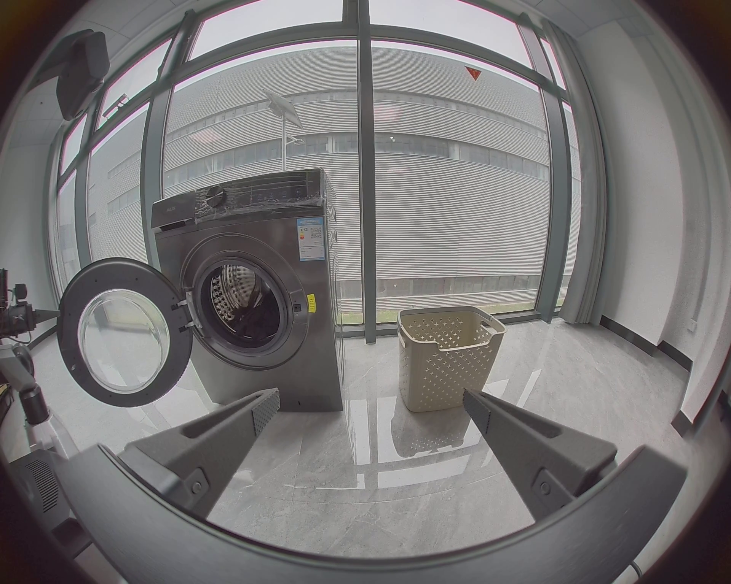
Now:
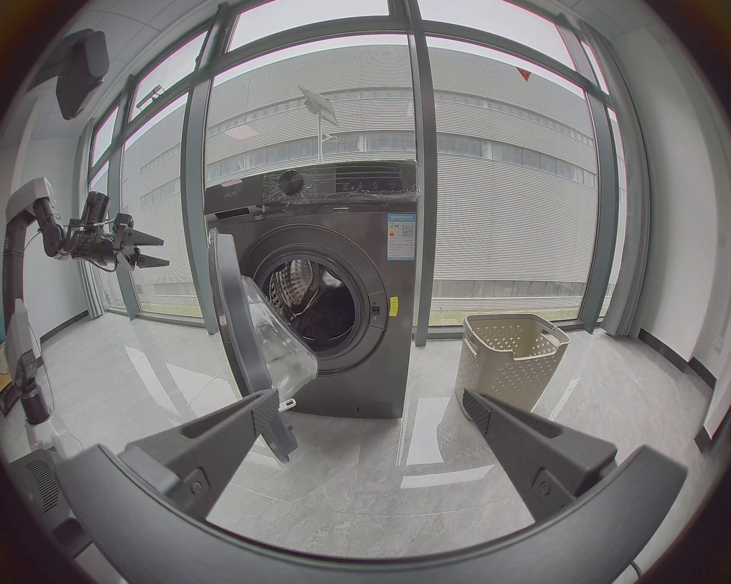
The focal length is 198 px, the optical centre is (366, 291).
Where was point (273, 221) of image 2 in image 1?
[205, 231]
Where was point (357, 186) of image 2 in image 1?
[269, 196]
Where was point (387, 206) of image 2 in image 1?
[297, 212]
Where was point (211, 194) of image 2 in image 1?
[157, 209]
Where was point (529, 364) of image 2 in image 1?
[461, 354]
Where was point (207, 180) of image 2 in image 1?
[168, 187]
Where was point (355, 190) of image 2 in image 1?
[267, 200]
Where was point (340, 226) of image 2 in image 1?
[258, 233]
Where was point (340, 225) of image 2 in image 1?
[258, 232]
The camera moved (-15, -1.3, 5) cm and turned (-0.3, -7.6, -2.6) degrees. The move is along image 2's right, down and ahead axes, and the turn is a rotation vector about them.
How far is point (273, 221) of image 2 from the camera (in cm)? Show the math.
Same point in image 1: (205, 231)
Lens distortion: too large to triangulate
Estimated depth: about 44.8 cm
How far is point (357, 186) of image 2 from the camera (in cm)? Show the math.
Same point in image 1: (269, 196)
Lens distortion: too large to triangulate
Estimated depth: about 40.8 cm
